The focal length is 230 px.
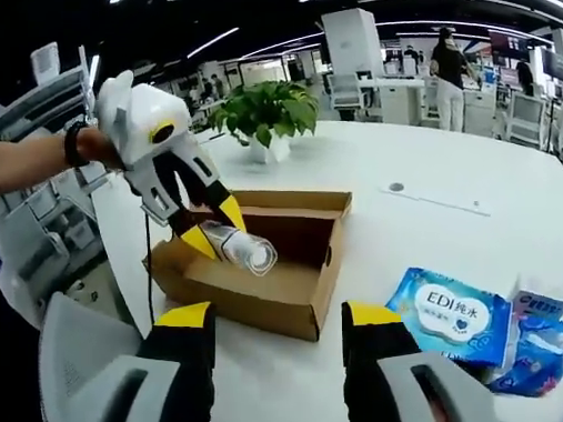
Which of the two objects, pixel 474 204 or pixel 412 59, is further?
pixel 412 59

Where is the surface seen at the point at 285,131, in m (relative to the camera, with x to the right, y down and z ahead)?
(0.015, -0.251, 0.712)

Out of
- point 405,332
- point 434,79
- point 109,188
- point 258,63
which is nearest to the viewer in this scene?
point 405,332

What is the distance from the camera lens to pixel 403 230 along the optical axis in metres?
0.40

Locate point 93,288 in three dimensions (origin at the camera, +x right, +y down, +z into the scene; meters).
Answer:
(-1.660, 0.708, 1.504)

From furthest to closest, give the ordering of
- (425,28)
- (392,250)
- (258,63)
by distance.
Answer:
(258,63), (425,28), (392,250)

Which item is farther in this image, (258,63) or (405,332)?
(258,63)

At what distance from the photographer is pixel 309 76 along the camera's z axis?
5362 mm

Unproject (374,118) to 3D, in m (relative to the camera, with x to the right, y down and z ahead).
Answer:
(1.430, -1.404, 3.177)

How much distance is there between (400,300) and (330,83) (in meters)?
3.38

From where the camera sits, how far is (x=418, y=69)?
3679 millimetres

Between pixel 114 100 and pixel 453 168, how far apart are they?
75.0cm

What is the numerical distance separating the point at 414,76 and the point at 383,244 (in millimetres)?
5185

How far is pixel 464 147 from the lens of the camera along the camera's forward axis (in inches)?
24.84

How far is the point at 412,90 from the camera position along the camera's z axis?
2.47 metres

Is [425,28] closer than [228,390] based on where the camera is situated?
No

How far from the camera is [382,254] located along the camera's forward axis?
368 millimetres

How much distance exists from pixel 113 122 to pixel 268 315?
26.3 cm

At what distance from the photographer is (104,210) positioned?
2.804 ft

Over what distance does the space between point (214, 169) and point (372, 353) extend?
0.722 ft

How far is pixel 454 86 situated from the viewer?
1.71m

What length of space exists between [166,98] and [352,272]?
345mm

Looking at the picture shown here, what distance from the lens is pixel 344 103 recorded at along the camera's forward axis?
298.3cm
